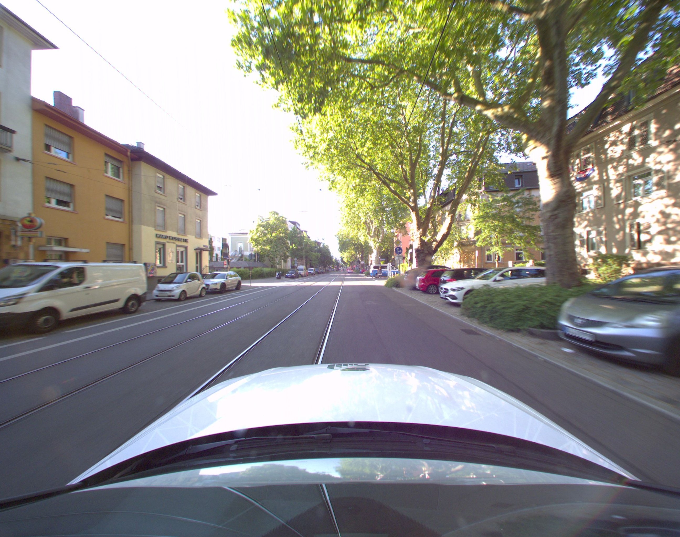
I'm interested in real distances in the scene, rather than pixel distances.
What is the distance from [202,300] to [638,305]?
15992 millimetres

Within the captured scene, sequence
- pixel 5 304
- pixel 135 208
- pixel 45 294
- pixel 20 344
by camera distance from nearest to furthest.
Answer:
pixel 20 344 < pixel 5 304 < pixel 45 294 < pixel 135 208

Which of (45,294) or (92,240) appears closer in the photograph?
(45,294)

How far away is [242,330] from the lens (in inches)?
256

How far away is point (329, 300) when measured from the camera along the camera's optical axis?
1240 centimetres

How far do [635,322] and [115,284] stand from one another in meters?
13.9

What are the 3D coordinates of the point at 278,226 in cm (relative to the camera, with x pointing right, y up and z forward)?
(-1357, 824, 5190)

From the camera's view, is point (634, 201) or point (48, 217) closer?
point (48, 217)

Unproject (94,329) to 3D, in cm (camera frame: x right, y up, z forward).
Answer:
(-747, -183, 758)

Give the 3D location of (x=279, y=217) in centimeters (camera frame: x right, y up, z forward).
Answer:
(-1364, 1018, 5326)

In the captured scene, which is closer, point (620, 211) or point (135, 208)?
point (620, 211)

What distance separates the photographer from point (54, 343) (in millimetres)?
5988

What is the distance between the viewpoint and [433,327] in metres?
6.65

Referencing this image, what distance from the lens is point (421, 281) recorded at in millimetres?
14449

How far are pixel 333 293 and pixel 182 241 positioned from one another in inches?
653

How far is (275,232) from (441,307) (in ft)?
174

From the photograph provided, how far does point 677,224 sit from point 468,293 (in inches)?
572

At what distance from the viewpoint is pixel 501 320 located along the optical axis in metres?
6.31

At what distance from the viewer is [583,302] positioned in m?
4.45

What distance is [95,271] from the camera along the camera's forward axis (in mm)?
8724

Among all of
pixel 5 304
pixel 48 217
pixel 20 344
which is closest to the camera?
pixel 20 344

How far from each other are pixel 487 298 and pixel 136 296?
1318cm

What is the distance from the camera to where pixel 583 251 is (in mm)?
18581
